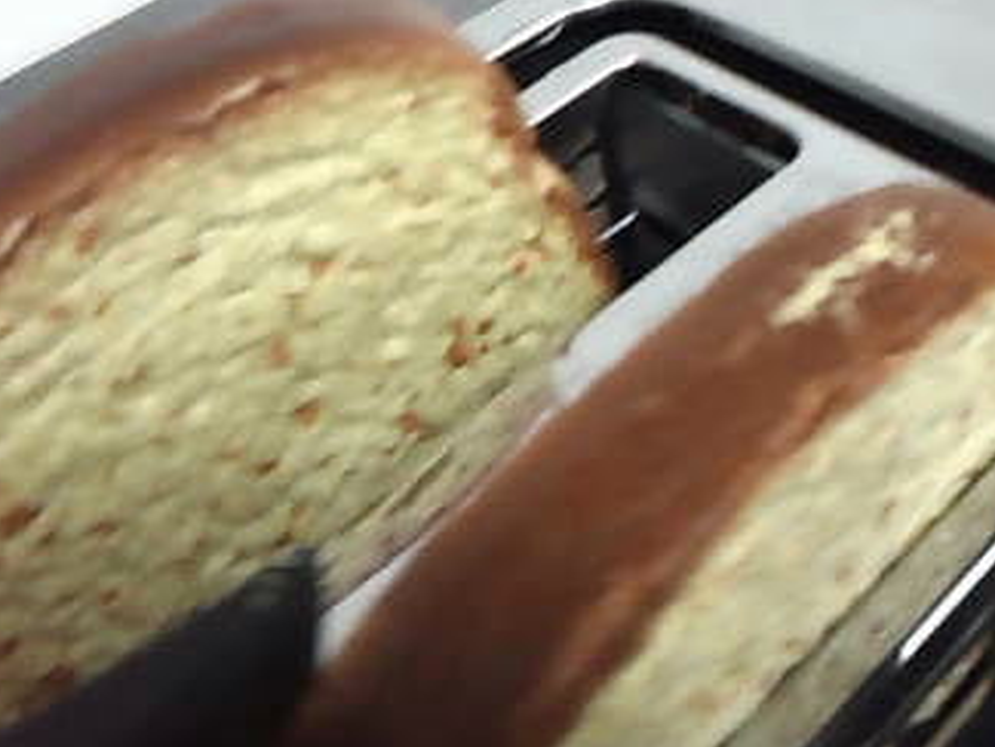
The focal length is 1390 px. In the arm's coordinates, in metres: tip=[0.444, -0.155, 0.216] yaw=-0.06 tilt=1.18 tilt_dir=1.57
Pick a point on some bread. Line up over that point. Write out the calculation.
Bread: at (213, 318)
Where the gripper would land: (660, 594)
Gap right in the picture: about -0.053 m
Gap up in the picture: about 0.041 m
Picture right, in the arm's axes = (cos(yaw), sin(yaw)) = (cos(-0.06), sin(-0.06)) = (0.998, -0.060)
Picture up, in the arm's axes = (-sin(yaw), cos(yaw)) = (0.060, 0.998)
Move = gap right * picture right + gap up * picture up = -0.053 * (0.998, -0.060) + 0.041 * (0.060, 0.998) = (-0.050, 0.044) m
Target = tip + move = (0.444, -0.155) + (-0.050, 0.044) = (0.394, -0.111) m
Length of the move = sqrt((-0.050)^2 + 0.044^2) = 0.067 m
Lined up already (within 0.02 m)? 0.067 >= 0.02, so no
